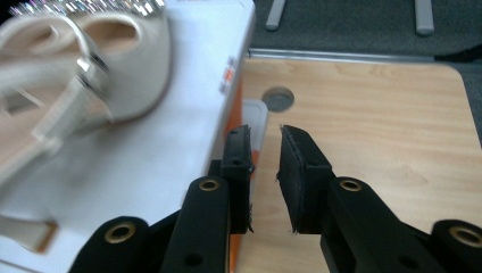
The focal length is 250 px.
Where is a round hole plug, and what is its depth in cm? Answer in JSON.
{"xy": [279, 98], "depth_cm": 37.5}
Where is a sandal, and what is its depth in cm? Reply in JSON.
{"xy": [108, 63], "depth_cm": 14.3}
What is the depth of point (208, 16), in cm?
22.7
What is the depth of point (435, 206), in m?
0.268
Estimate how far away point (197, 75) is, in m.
0.190
